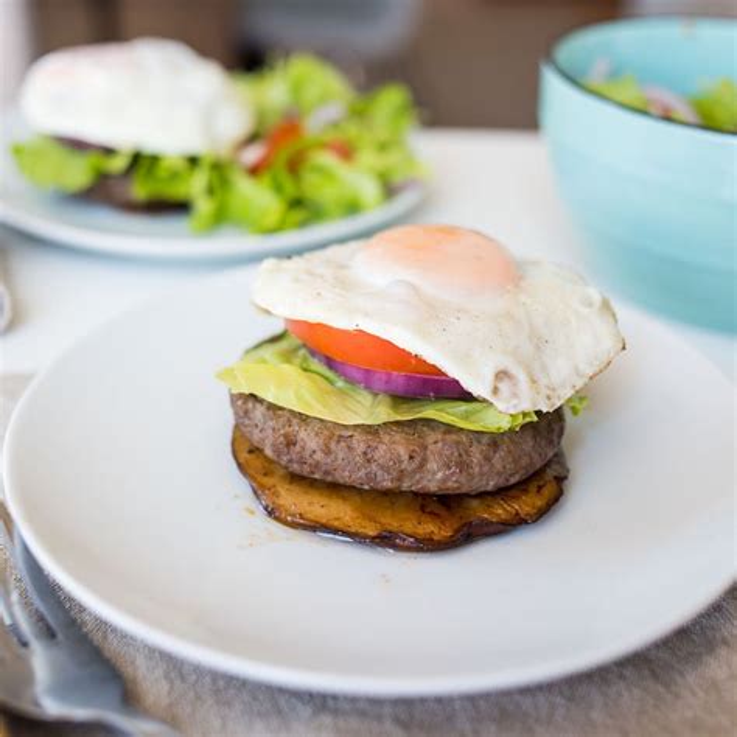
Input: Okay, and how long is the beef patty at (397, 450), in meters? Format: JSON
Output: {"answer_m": 0.094}
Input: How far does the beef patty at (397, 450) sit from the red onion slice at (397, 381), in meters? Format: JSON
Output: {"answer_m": 0.024}
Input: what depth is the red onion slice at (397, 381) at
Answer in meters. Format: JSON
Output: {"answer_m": 0.471}
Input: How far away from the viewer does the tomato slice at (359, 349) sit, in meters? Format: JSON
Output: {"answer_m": 0.472}
